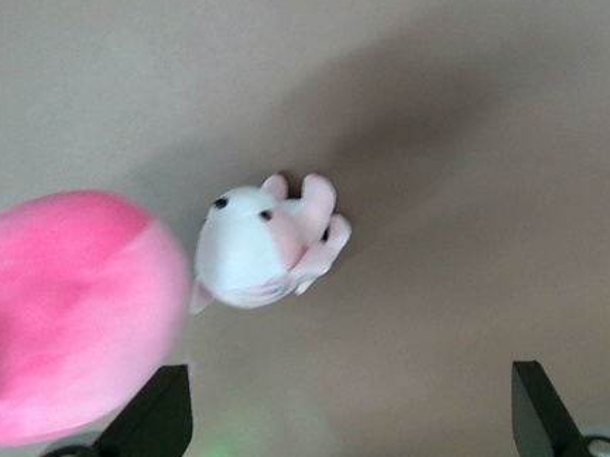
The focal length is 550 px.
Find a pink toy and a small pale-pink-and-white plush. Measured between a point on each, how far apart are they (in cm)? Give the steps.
Pink toy: at (33, 312), depth ≈ 32.9 cm
Small pale-pink-and-white plush: at (259, 241), depth ≈ 49.8 cm
Offset across the image ≈ 10.0 cm
Depth offset = 49.8 - 32.9 = 16.9 cm
Distance = √(offset across the image² + depth offset²) = √(10.0² + 16.9²) = 19.6 cm
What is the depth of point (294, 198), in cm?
63.5
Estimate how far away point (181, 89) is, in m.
0.608
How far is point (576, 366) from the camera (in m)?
0.650
